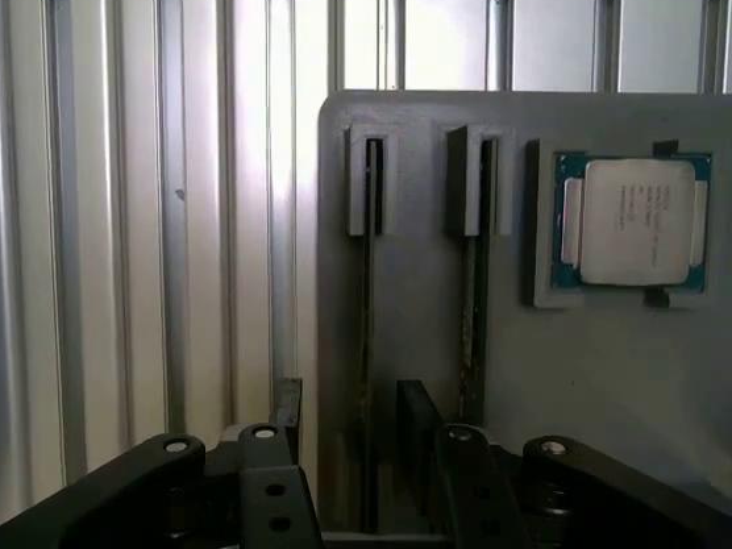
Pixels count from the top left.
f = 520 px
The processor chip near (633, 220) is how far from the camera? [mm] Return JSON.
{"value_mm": 171}
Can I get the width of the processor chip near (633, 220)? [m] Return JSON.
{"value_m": 0.050}
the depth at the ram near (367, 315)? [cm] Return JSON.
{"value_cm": 18.5}
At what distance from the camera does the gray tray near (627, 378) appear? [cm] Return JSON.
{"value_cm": 18.9}
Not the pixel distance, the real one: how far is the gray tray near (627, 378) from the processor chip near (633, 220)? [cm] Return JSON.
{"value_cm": 6.1}
